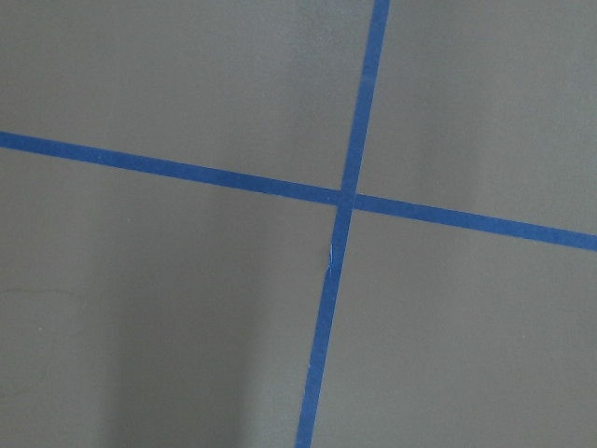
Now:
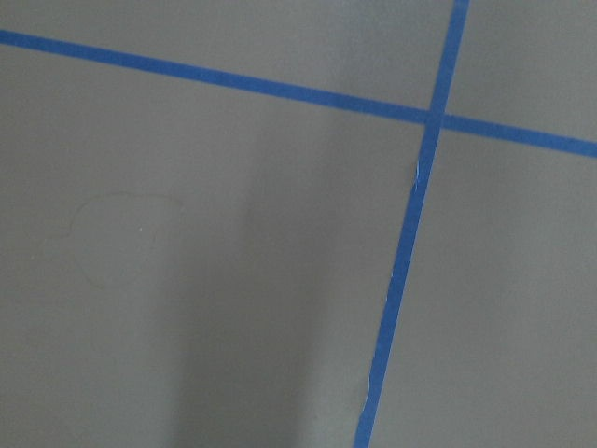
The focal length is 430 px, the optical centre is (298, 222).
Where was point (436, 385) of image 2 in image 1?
out of view
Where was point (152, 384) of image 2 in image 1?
out of view
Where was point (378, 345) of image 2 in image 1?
out of view
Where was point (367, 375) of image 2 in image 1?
out of view
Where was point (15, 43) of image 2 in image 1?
out of view
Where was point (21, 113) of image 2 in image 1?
out of view
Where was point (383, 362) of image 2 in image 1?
out of view
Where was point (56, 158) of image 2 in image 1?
out of view
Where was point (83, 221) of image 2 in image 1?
out of view
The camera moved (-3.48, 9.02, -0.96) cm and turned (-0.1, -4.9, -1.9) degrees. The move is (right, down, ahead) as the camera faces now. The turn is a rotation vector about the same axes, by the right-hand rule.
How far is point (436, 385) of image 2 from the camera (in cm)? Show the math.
Same point in image 1: out of view, so can't triangulate
Depth: about 29.3 cm
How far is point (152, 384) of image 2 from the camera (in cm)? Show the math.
Same point in image 1: out of view, so can't triangulate
Depth: about 30.5 cm
